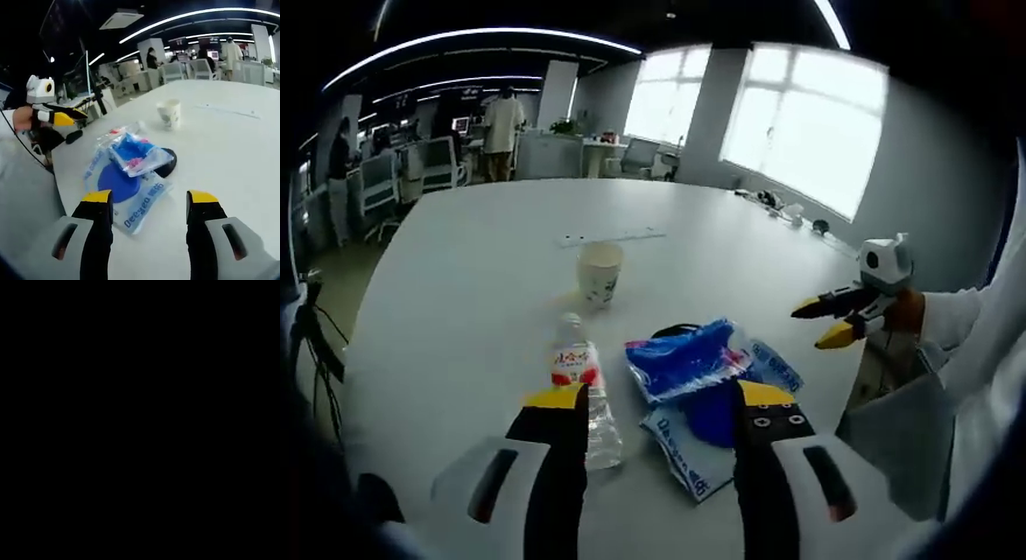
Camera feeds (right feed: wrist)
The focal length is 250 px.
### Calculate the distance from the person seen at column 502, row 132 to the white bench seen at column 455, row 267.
approximately 235.6 centimeters

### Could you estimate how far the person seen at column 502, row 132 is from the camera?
approximately 175.8 centimeters

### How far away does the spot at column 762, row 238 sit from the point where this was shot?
approximately 84.9 centimeters

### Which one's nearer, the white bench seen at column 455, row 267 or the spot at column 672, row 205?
the white bench seen at column 455, row 267

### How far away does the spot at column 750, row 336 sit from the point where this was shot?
approximately 37.9 centimeters

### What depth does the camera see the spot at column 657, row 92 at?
approximately 328.1 centimeters

